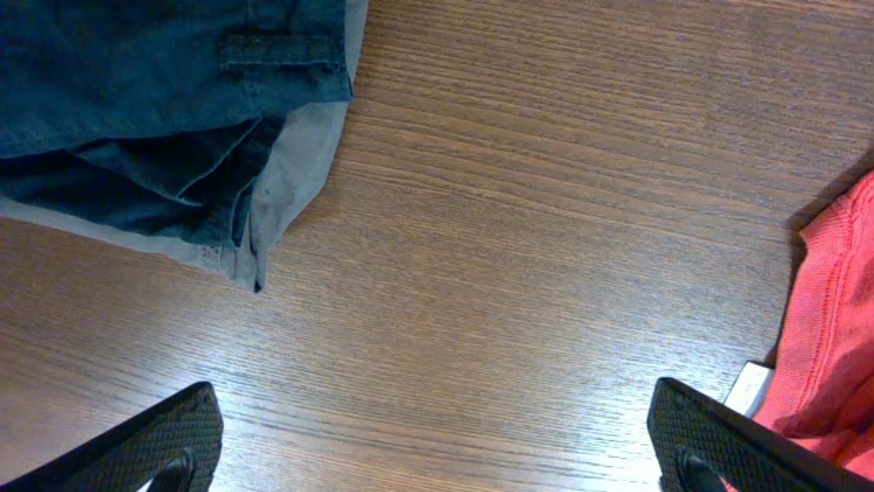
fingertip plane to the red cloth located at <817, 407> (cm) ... 10.4
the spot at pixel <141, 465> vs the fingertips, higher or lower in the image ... lower
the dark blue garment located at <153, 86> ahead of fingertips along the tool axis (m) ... 0.109
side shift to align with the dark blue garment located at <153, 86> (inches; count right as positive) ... -4.3
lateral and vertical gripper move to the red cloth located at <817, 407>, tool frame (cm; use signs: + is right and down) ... 20.4, 10.9
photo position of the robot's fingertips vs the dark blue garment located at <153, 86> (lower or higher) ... lower
